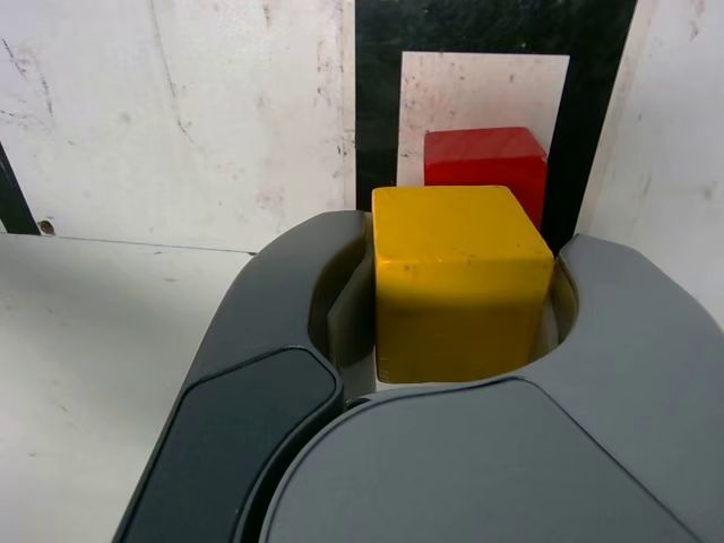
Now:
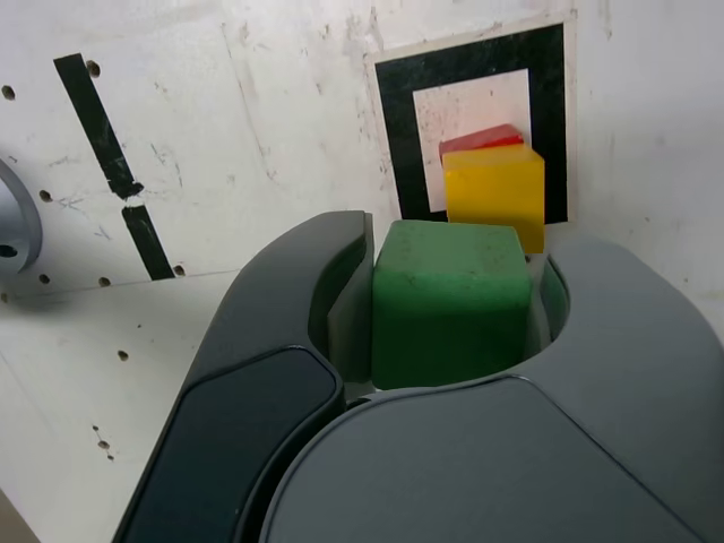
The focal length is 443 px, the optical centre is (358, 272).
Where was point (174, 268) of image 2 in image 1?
[40, 223]
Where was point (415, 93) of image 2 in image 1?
[406, 54]
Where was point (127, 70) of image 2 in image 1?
out of view
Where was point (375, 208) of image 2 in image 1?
[323, 201]
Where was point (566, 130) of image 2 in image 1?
[595, 153]
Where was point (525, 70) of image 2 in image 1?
[565, 58]
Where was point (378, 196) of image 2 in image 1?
[329, 186]
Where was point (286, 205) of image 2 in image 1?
[202, 172]
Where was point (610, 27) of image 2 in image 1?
[701, 20]
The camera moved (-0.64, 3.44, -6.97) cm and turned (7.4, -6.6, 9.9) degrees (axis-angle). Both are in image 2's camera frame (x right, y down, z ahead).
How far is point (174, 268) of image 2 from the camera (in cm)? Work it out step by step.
Same point in image 1: (40, 223)
Lens distortion: small
With the camera's turn undone = (40, 223) rotated by (-7.4, 6.6, -9.9) degrees = (112, 329)
Shift in x = 112 - 174 = -62 px
Pixels from centre = 112 - 358 = -246 px
Depth = (focal length · move right - pixels from centre · move ahead) / shift = (443 · (-0.64) - (-246) · (-6.97)) / (-62) = (-283.52 - 1714.62) / (-62) = -1998.14 / (-62) = 32.2 cm
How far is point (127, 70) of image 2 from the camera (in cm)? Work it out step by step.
Same point in image 1: out of view, so can't triangulate
Estimated depth ≈ 26.0 cm
